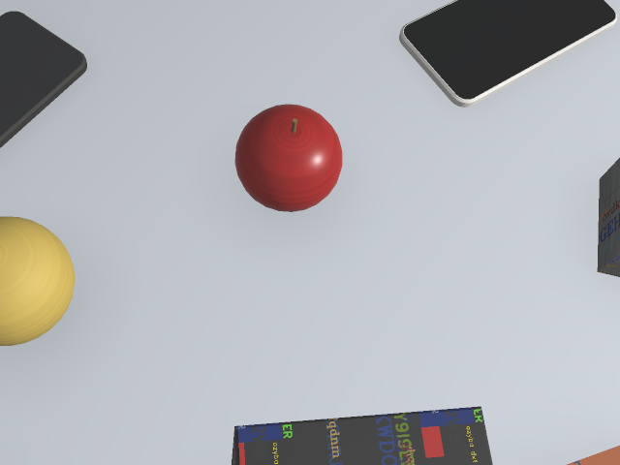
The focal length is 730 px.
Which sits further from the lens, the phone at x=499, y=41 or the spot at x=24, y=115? The phone at x=499, y=41.
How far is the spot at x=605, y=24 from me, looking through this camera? 535 mm.
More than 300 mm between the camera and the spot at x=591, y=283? Yes.
